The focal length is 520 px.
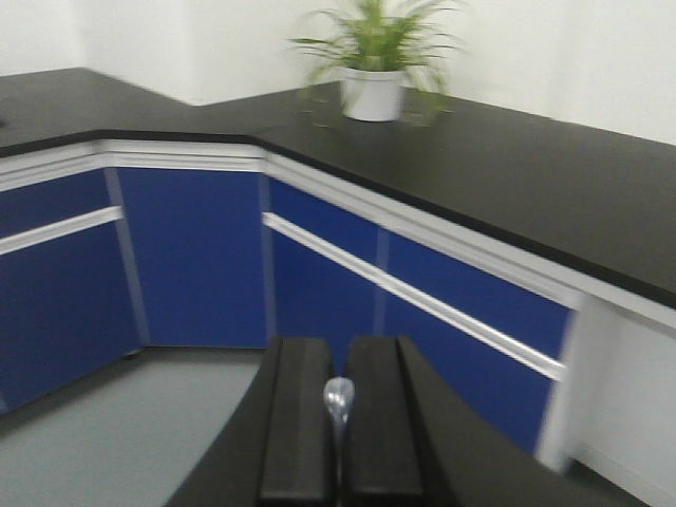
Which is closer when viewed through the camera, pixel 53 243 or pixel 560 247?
pixel 560 247

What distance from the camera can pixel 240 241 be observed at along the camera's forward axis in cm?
133.0

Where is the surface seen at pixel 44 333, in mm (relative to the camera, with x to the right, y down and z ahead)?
(-715, 238, 1290)

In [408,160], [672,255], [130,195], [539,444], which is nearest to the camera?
[672,255]

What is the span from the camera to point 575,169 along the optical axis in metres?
1.048

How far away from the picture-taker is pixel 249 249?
1341 mm

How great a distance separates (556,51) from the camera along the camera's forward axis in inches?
51.53

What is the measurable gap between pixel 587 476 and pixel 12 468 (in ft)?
4.223

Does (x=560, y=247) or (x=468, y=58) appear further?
(x=468, y=58)

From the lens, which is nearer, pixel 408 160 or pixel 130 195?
pixel 408 160

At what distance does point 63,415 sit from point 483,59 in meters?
1.464

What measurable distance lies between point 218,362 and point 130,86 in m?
0.861

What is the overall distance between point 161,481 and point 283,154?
2.597 feet

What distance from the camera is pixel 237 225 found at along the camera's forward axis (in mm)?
1309

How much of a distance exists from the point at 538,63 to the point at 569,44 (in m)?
0.089

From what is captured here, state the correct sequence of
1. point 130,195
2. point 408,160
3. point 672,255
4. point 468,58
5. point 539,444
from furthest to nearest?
point 468,58 > point 130,195 > point 408,160 > point 539,444 > point 672,255

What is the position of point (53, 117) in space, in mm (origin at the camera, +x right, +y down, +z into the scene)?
(-692, -290, 1287)

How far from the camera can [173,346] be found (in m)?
1.572

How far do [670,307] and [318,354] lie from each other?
739 mm

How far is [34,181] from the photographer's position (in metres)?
1.160

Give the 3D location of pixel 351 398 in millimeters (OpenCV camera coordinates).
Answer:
(2, 28, 91)

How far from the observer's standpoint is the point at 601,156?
111.9 centimetres

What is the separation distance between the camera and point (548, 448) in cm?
92.0
